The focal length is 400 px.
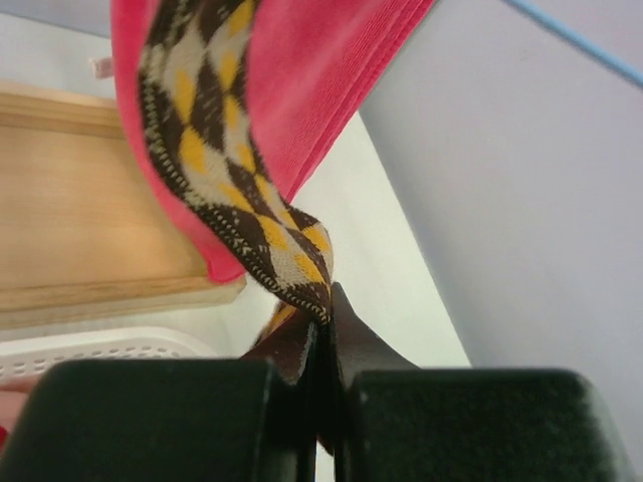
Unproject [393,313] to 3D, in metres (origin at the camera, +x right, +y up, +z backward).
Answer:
(0.094, -0.102, -0.560)

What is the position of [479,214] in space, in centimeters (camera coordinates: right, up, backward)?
(24.7, 4.6, -63.6)

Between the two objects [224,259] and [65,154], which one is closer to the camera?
[224,259]

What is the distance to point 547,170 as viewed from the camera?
54.9 centimetres

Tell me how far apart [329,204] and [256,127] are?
0.331 meters

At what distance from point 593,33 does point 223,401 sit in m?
0.644

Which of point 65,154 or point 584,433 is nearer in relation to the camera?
point 584,433

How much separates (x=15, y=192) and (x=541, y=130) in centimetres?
64.1

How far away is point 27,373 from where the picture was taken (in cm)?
27.9

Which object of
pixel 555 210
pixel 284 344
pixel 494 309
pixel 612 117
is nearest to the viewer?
pixel 284 344

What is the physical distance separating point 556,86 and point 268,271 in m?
0.595

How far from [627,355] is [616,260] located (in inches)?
4.69

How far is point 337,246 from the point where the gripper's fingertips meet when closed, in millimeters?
420

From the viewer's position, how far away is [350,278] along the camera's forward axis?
0.552 meters

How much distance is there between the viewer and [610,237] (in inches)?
19.34

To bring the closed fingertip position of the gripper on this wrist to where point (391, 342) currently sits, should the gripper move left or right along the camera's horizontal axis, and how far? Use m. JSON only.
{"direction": "right", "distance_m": 0.089}

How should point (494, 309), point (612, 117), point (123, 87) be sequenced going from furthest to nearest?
point (494, 309)
point (612, 117)
point (123, 87)

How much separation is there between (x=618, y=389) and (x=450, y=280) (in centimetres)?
27.4

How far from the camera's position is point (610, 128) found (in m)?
0.486

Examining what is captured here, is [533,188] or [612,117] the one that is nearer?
[612,117]

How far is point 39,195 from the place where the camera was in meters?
0.390

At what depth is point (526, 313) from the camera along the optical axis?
58.1 cm

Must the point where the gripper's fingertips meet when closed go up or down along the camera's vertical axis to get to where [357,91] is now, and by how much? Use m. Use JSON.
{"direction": "up", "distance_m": 0.105}

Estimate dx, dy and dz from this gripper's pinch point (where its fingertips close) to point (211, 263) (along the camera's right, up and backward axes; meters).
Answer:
(-0.116, -0.003, -0.250)

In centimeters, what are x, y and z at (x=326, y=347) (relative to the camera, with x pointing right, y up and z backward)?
(0.0, -2.4, -9.1)

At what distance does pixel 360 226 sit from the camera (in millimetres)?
617

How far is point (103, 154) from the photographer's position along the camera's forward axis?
0.448 metres
